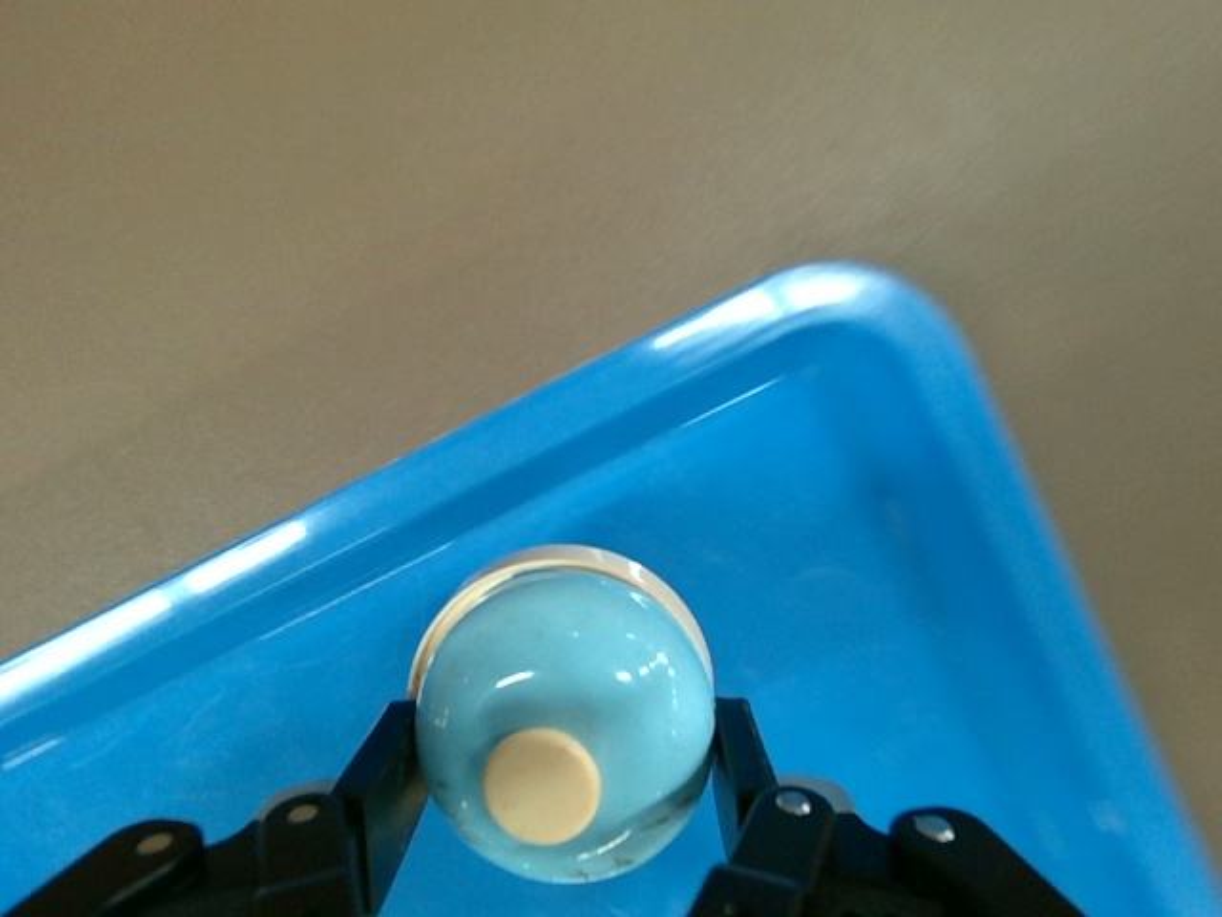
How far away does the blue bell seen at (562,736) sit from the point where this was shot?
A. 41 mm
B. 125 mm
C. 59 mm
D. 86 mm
B
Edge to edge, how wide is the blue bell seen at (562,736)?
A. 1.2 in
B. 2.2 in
B
